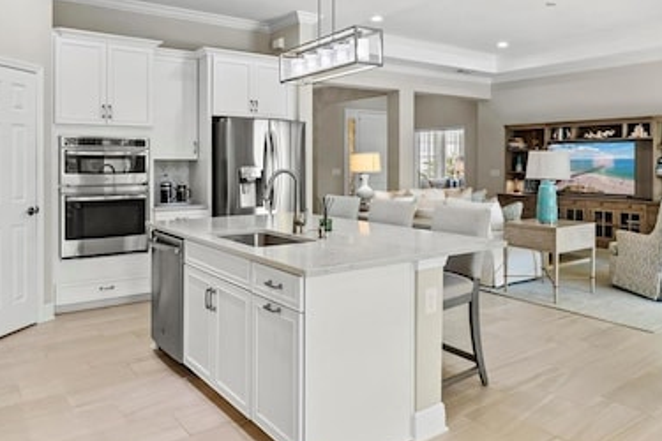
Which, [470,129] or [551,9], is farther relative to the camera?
[470,129]

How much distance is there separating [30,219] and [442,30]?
521 cm

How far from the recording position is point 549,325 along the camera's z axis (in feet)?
14.2

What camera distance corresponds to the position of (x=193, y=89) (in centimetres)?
545

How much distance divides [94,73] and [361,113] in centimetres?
716

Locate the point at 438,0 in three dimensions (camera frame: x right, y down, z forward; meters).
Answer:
(1.15, -2.35, 5.74)

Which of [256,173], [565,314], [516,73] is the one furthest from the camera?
[516,73]

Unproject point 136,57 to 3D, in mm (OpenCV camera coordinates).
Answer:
(-1746, -1483, 5032)

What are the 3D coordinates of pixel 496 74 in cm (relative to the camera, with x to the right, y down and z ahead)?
(279, -245, 910)

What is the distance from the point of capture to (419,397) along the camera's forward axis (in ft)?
8.81

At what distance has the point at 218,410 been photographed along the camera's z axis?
3.05 metres

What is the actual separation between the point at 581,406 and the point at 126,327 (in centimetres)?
324

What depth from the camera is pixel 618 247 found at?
535cm

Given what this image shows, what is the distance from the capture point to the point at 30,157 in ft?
14.3

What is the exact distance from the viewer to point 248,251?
8.54 feet

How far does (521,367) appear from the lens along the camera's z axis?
11.6 feet

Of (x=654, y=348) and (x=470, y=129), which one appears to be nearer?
(x=654, y=348)

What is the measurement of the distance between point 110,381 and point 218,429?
0.95m

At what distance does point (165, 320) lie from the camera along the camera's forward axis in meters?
3.68

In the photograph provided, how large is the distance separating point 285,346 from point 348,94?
7.82 m

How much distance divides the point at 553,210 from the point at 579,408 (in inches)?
109

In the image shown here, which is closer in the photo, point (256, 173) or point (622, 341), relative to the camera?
point (622, 341)

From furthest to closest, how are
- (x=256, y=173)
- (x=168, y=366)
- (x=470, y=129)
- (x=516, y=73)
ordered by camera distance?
1. (x=470, y=129)
2. (x=516, y=73)
3. (x=256, y=173)
4. (x=168, y=366)
